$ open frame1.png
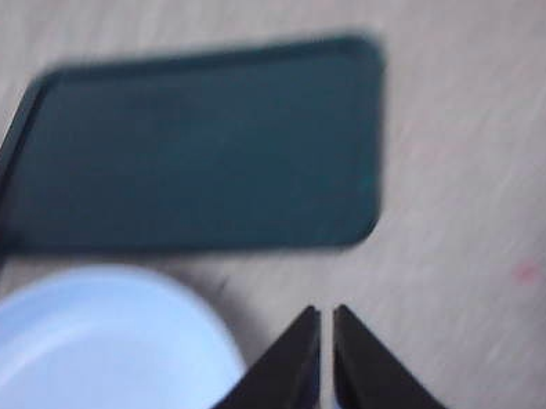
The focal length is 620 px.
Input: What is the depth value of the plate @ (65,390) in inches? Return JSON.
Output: {"value_in": 13.9}
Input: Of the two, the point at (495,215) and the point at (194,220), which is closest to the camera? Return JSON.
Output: {"value": "point at (495,215)"}
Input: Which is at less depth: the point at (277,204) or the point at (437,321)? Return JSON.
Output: {"value": "point at (437,321)"}
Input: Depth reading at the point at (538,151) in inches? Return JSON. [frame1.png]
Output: {"value_in": 13.1}
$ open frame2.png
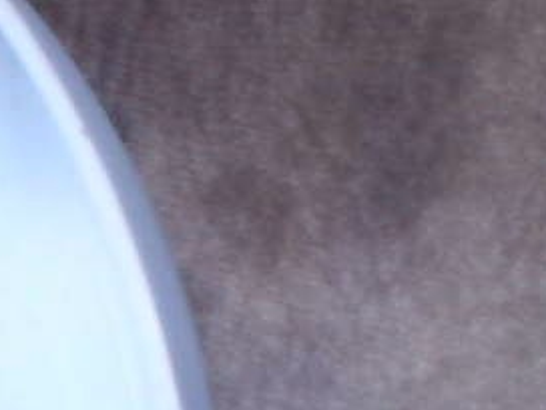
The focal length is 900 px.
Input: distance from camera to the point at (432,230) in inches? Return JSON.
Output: {"value_in": 8.6}
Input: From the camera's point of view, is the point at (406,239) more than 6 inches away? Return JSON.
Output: {"value": true}
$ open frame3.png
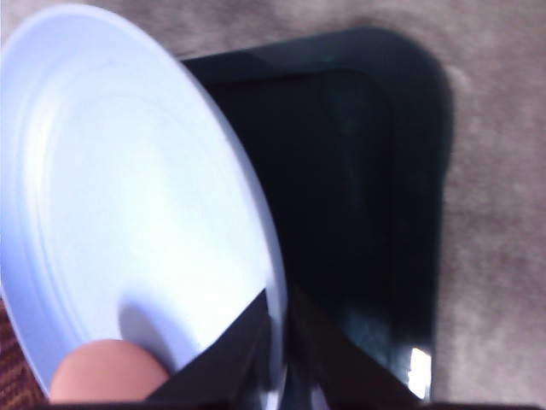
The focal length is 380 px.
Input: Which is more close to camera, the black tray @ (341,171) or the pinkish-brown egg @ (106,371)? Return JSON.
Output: {"value": "black tray"}
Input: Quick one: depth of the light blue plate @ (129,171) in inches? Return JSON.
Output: {"value_in": 6.4}
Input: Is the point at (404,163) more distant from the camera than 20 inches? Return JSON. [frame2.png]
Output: {"value": false}
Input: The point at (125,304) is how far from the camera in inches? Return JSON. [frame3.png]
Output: {"value_in": 7.4}
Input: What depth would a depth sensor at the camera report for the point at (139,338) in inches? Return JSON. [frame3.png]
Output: {"value_in": 7.3}
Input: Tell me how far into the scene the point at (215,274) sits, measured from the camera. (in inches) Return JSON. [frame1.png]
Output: {"value_in": 14.0}
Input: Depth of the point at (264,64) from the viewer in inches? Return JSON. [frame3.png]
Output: {"value_in": 4.5}
